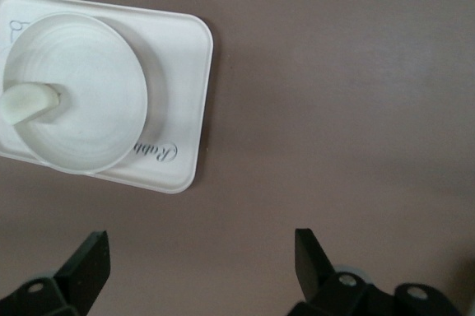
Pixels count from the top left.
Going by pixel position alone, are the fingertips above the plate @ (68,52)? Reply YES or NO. NO.
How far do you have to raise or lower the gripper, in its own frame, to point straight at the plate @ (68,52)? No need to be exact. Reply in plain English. You need 12 centimetres up.
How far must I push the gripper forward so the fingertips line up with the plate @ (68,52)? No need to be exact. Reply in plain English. Approximately 26 centimetres.
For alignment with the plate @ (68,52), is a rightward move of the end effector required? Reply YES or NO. NO.
